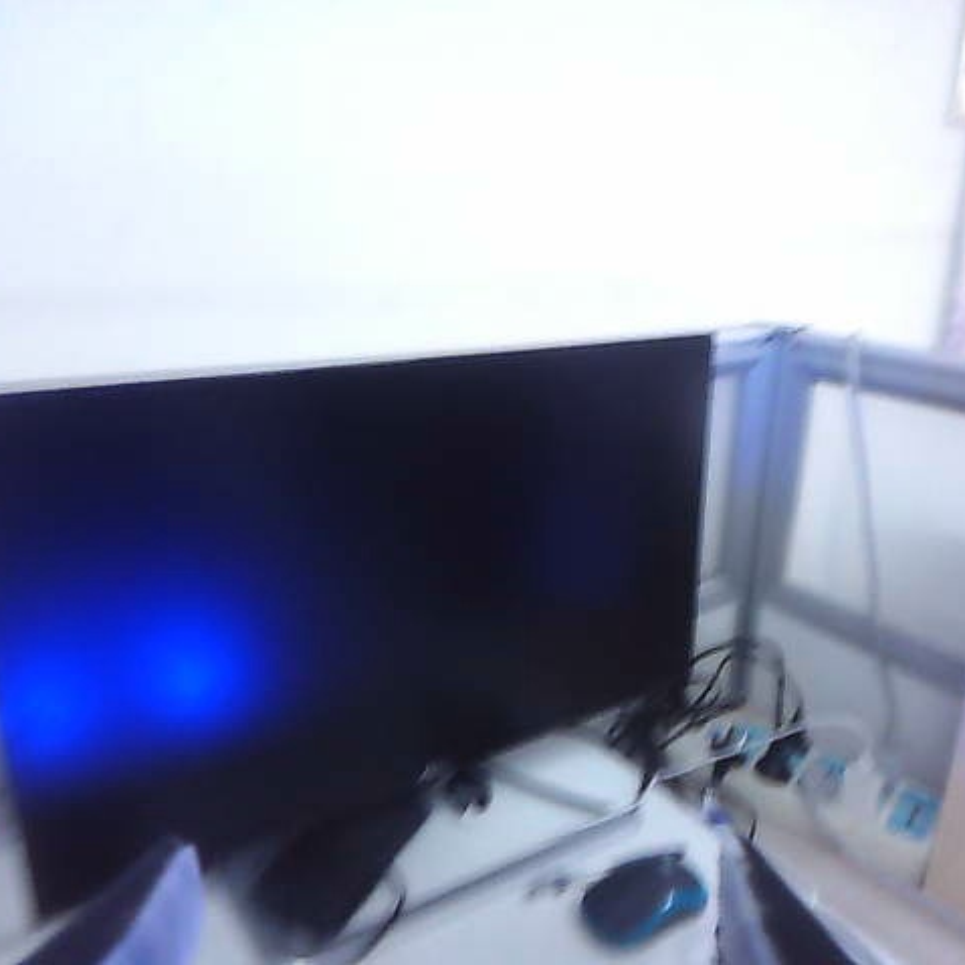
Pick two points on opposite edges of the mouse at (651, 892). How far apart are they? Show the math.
Actual size ~ 8.5 cm
Edge pixels: (588, 925), (690, 872)
Size in the image = sqrt((690 - 588)**2 + (925 - 872)**2) = 115 px
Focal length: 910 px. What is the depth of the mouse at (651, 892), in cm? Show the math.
Distance = focal length * actual size / size in the image = 910 * 8.5 / 115 = 67.3 cm
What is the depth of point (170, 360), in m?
0.653
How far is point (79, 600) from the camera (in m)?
0.513
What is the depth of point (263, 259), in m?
0.670
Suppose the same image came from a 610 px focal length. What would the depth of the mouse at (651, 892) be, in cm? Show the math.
Distance = focal length * actual size / size in the image = 610 * 8.5 / 115 = 45.1 cm
